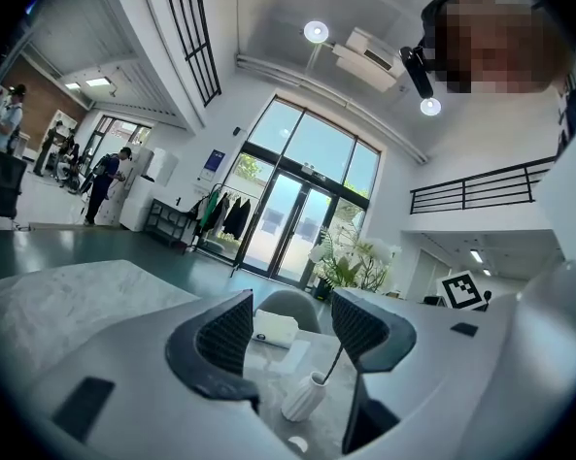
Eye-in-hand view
From the spot at pixel (282,215), how far is the white box @ (275,325)? Answer in a sentence. If it isn't there, say missing. Answer: My estimate is 3.03 m.
Estimate how far from the lens the spot at pixel (421,227) is. Answer in a sentence. Answer: It's about 3.14 m away.
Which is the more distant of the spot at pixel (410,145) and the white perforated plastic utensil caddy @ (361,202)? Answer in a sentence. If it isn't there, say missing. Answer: missing
How far off is the spot at pixel (330,330) from whoever took this picture? Tell me briefly. Answer: About 1.97 m.
